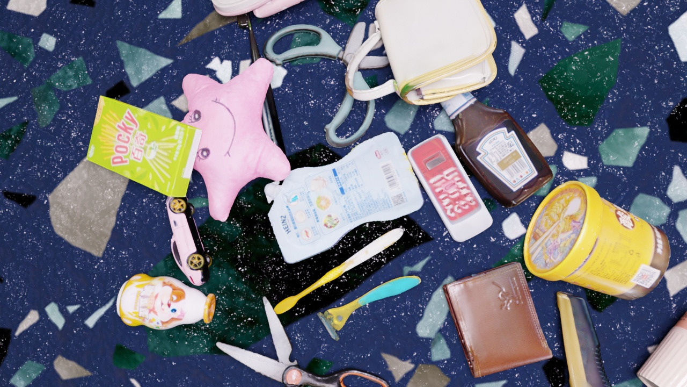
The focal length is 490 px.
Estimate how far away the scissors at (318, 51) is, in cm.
64.3
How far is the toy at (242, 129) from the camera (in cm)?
60.8
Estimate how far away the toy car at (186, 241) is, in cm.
60.9
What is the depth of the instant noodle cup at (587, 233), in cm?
57.2
